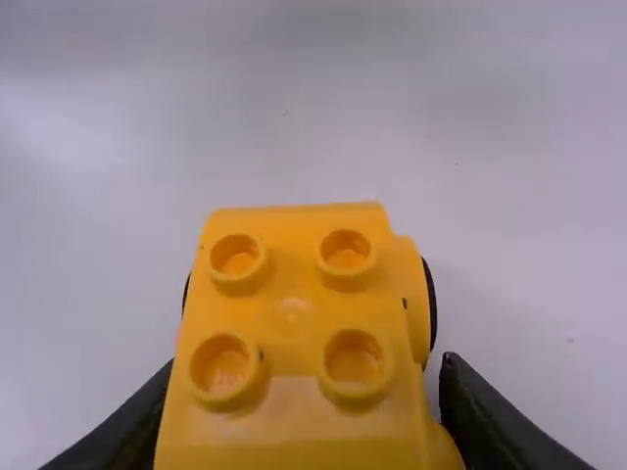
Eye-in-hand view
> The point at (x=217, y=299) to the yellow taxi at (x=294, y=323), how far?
1.5 cm
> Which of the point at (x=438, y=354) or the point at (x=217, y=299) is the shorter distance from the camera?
The point at (x=217, y=299)
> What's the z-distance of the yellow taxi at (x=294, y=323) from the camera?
6.7 cm
